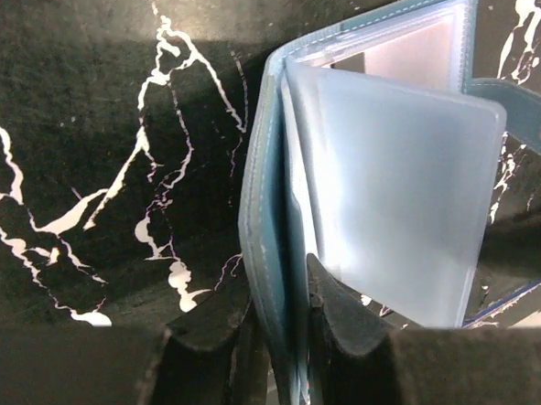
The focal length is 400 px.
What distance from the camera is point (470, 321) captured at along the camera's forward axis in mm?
321

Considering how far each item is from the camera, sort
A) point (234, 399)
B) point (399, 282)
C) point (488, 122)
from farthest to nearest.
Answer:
point (399, 282) → point (488, 122) → point (234, 399)

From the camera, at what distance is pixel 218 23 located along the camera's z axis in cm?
11.1

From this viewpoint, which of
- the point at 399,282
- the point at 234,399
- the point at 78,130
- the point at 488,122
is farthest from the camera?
the point at 399,282

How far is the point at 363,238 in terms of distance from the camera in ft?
0.43

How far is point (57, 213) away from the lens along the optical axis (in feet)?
0.39

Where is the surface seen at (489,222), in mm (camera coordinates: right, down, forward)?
(139, 13, 242)

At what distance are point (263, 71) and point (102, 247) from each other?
0.08 metres

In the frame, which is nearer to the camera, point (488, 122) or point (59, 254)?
point (488, 122)

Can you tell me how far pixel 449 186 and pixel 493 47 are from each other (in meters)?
0.10

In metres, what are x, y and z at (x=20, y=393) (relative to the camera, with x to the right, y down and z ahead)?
(-0.019, 0.015, 0.031)

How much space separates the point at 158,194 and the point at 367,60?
0.275 feet

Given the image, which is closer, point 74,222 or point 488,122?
point 488,122

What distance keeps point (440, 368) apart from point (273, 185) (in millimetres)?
80

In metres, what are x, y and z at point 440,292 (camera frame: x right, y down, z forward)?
(0.056, 0.029, 0.126)

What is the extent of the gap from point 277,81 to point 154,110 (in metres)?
0.04

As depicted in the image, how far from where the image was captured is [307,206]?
0.13m

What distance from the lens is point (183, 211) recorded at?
0.14 meters

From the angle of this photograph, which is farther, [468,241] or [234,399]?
[468,241]

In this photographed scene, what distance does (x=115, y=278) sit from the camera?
14.0 centimetres

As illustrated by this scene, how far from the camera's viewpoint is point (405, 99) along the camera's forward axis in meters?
0.10

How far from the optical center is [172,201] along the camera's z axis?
134 mm

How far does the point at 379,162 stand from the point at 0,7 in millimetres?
98
